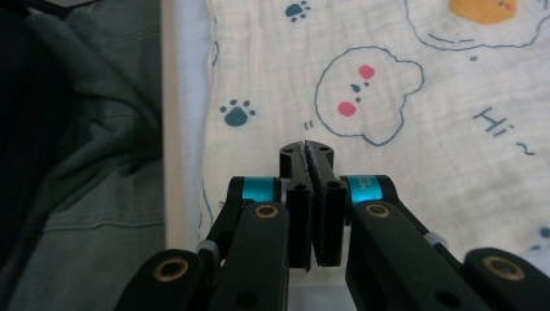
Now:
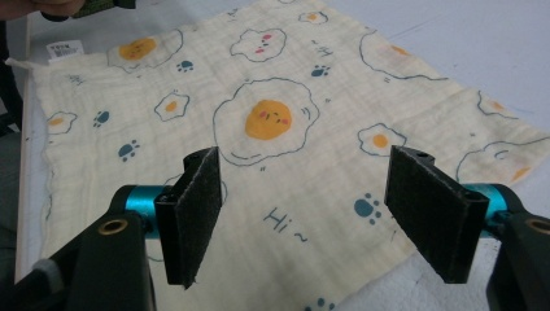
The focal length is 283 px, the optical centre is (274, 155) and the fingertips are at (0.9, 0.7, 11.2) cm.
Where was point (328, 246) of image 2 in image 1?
out of view
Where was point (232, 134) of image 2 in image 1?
[430, 12]
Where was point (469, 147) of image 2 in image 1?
out of view
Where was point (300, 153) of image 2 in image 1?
[528, 50]
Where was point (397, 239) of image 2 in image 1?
out of view
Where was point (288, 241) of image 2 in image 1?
[507, 149]
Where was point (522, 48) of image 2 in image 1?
out of view
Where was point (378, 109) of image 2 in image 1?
out of view
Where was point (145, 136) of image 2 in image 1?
[317, 0]
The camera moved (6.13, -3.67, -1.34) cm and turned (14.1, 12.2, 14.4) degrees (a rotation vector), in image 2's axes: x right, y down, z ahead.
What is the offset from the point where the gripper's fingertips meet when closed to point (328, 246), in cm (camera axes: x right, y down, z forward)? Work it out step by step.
Match in image 1: out of view, so can't triangulate
Depth by eye: about 13.9 cm
Right of the camera = (x - centre x) * depth / focal length = (328 - 274) * 13.9 / 283 = 2.7 cm
Down from the camera = (y - centre y) * depth / focal length = (246 - 155) * 13.9 / 283 = 4.5 cm
From the fingertips = (right, down, depth) - fingertips = (2.7, 4.5, 13.9) - (0.9, 0.7, 11.2) = (1.8, 3.8, 2.7) cm
Between the fingers? no
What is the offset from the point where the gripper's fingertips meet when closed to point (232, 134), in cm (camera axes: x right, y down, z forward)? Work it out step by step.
Match in image 1: (430, 12)
Lens distortion: small
Without the rotation = (430, 12) rotated by (-14.1, -12.2, -14.4) degrees = (324, 76)
Parallax in x = 324 - 232 = 92 px
Pixels from centre = 324 - 274 = 50 px
Depth = (focal length * move right - pixels from centre * move ahead) / parallax = (283 * 6.13 - 50 * (-1.34)) / 92 = (1734.79 - (-67)) / 92 = 1801.79 / 92 = 19.6 cm
Right of the camera = (x - centre x) * depth / focal length = (232 - 274) * 19.6 / 283 = -2.9 cm
Down from the camera = (y - centre y) * depth / focal length = (134 - 155) * 19.6 / 283 = -1.5 cm
From the fingertips = (right, down, depth) - fingertips = (-2.9, -1.5, 19.6) - (0.9, 0.7, 11.2) = (-3.8, -2.2, 8.4) cm
Between the fingers? no
